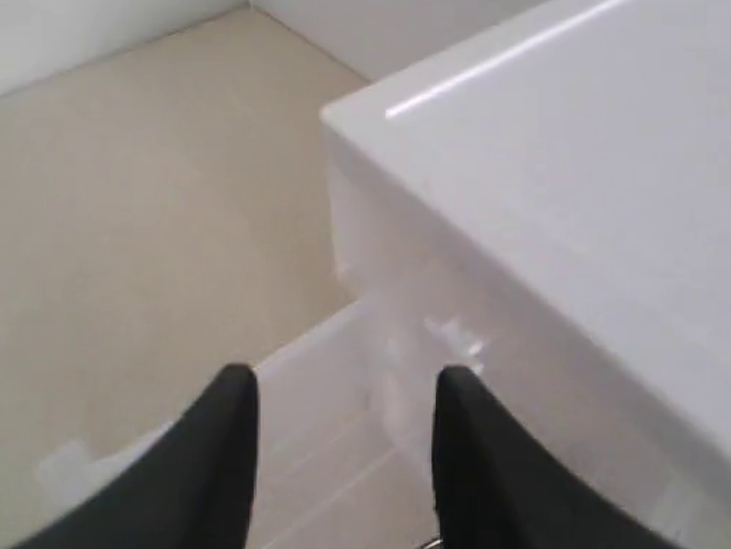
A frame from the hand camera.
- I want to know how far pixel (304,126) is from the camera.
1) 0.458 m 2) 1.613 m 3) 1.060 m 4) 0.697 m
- 4
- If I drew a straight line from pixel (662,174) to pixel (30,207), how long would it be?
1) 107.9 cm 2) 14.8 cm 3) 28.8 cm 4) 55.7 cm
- 4
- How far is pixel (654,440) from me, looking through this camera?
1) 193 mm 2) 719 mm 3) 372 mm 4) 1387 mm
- 1
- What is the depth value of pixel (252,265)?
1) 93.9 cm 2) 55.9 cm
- 2
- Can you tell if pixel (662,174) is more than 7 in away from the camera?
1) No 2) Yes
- 2
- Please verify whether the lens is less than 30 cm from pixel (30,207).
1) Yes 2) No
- 2
